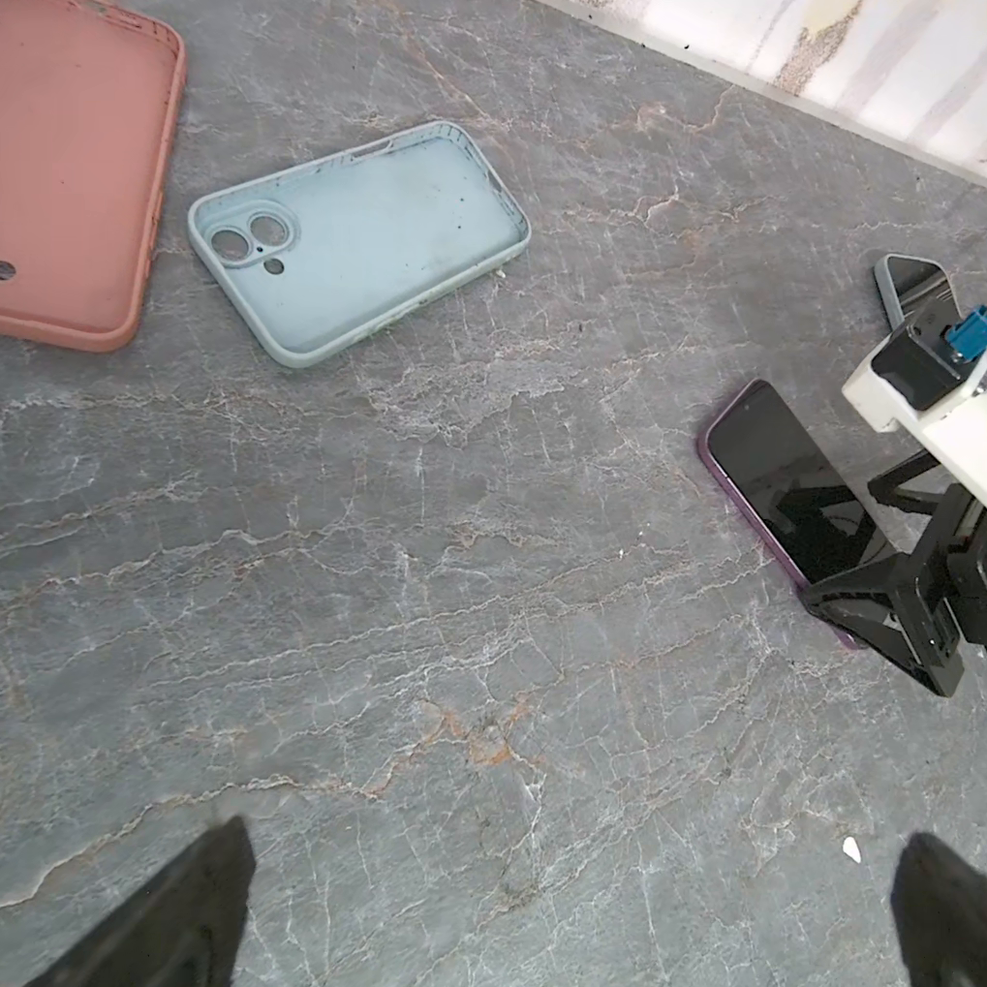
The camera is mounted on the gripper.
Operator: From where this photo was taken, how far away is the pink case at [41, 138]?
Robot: 25.2 centimetres
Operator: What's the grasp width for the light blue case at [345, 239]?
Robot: 8.0 centimetres
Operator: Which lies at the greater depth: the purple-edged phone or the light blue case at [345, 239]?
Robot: The purple-edged phone
